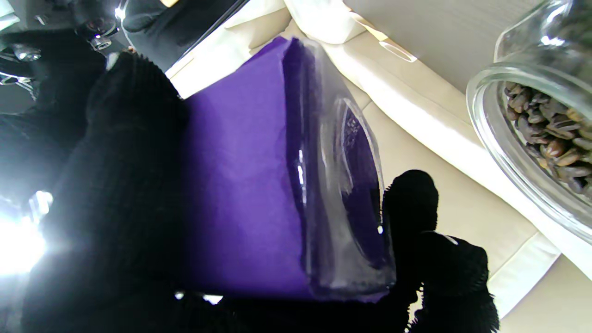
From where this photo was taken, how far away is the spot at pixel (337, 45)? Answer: Approximately 72.5cm.
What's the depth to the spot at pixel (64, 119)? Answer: Approximately 12.9cm.
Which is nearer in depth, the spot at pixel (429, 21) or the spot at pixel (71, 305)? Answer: The spot at pixel (71, 305).
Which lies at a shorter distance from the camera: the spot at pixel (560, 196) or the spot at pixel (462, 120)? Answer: The spot at pixel (560, 196).
